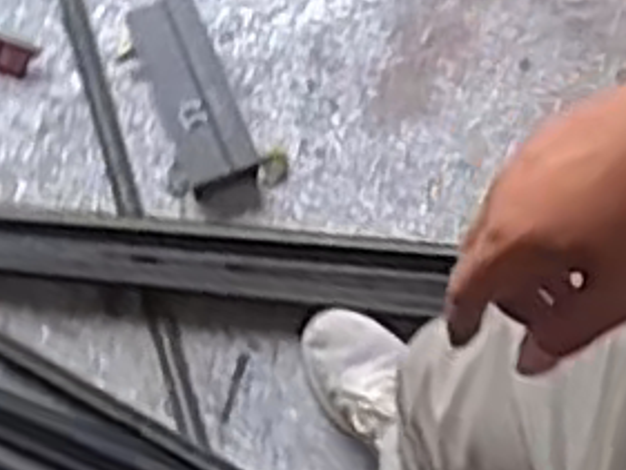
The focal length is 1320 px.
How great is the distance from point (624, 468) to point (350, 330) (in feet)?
2.572

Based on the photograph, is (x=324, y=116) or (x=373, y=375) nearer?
(x=373, y=375)

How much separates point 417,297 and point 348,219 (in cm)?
12.0

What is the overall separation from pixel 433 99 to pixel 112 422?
52.1 centimetres

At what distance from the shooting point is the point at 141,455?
133.9 cm

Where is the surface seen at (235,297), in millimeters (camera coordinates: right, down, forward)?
(-82, 65, 1387)

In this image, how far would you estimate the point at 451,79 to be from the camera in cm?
153.1

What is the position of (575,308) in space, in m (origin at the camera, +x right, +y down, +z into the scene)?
(0.103, 0.028, 0.527)

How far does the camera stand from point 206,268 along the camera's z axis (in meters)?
1.390

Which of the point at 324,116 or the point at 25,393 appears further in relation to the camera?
the point at 324,116

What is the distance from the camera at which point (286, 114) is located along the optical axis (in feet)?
4.904

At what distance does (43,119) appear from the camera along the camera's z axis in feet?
4.776

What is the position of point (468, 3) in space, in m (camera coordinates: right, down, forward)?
(0.183, -0.273, 1.550)

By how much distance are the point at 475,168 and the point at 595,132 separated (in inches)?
39.60

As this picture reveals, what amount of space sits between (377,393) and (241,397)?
0.151 m

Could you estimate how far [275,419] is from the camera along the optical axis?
1.391 meters

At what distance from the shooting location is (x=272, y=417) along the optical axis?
1.392 meters

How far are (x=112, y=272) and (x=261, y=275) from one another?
157 millimetres

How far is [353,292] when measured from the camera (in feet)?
4.630

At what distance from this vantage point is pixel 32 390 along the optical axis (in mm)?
1342
